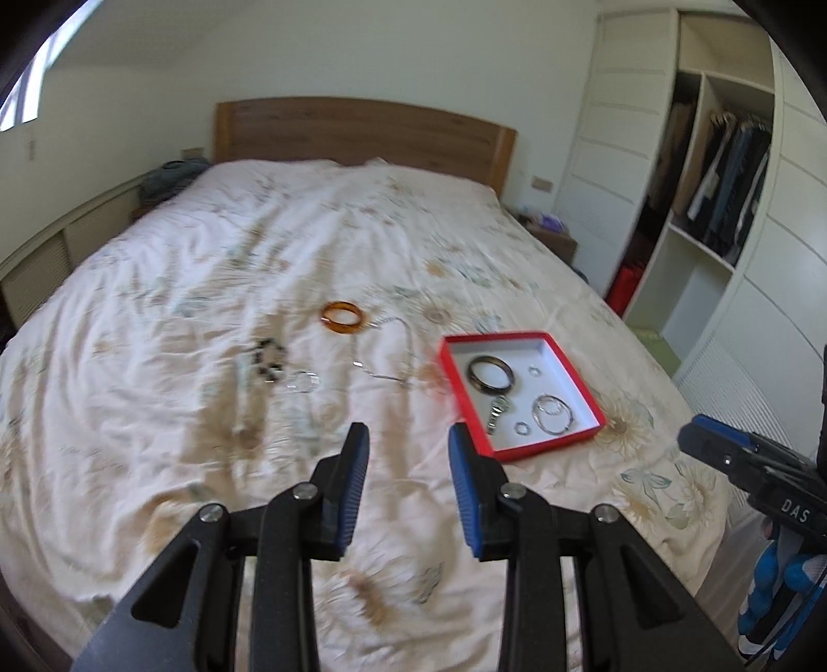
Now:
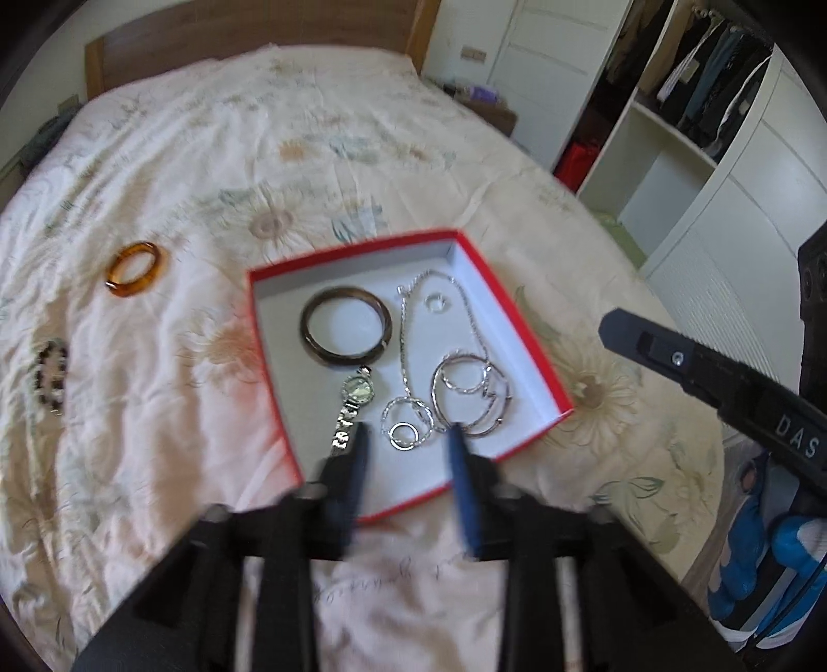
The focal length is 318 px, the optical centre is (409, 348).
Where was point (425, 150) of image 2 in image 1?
[518, 281]
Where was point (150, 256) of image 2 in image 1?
[353, 313]
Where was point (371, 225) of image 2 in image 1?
[496, 327]
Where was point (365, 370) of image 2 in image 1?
[503, 397]
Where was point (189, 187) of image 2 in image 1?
[368, 276]
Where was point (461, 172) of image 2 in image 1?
[542, 298]
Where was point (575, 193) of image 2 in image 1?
[622, 312]
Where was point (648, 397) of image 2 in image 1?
[658, 434]
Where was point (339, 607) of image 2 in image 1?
hidden
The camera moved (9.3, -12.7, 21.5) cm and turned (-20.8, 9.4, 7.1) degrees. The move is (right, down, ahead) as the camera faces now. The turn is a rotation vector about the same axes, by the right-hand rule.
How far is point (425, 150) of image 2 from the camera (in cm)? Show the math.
In image 1: (518, 281)
Lens distortion: too large to triangulate
Estimated depth ≈ 48.3 cm
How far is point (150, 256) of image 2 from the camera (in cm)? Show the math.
In image 1: (353, 313)
Lens distortion: too large to triangulate
Estimated depth ≈ 25.5 cm
